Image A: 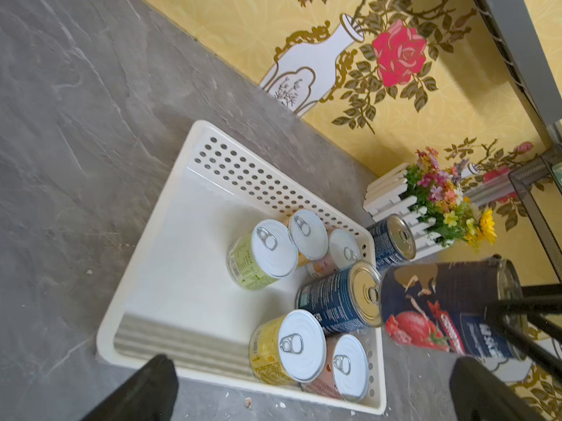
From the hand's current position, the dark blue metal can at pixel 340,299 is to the right.
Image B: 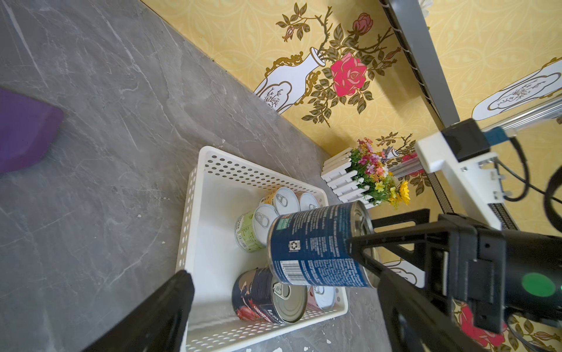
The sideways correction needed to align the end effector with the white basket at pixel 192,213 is 4.8 inches left.
